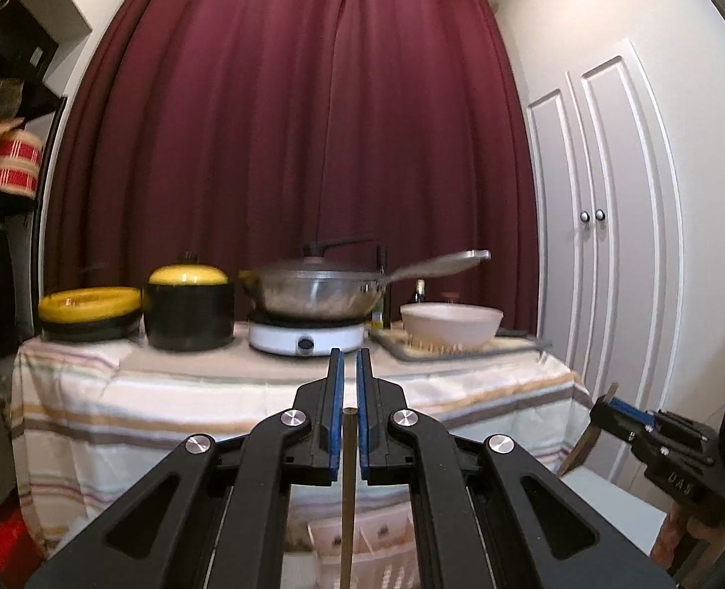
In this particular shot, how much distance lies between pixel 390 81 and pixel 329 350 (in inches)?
37.68

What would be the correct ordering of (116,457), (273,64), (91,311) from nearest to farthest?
(116,457) → (91,311) → (273,64)

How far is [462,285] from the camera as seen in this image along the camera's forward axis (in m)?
1.069

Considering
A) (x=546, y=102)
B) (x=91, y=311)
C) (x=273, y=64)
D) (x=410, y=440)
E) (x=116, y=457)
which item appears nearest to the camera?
(x=410, y=440)

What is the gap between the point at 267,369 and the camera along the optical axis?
0.513 meters

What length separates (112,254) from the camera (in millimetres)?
741

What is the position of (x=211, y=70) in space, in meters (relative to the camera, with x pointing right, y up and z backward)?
(-0.533, 0.800, -0.777)

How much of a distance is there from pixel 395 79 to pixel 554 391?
111.1 centimetres

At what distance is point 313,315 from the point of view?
54.6 cm

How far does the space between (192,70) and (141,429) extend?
3.590 feet

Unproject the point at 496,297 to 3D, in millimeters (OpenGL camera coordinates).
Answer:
(464, -12, -991)

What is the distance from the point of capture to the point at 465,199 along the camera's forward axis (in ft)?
3.398

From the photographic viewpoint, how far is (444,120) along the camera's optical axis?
0.964m

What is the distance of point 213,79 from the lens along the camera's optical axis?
0.782 meters

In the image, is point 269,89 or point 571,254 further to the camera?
point 571,254

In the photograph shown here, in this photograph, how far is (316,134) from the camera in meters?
0.882

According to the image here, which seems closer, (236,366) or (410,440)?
(410,440)

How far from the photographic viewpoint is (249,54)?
0.784 meters

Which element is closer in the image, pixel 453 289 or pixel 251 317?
pixel 251 317

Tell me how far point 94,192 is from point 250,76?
0.659 meters

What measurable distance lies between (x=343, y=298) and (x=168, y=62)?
1.080 meters

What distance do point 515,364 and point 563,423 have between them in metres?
0.191

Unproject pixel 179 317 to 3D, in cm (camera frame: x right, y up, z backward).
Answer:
(-35.8, -4.8, -52.3)
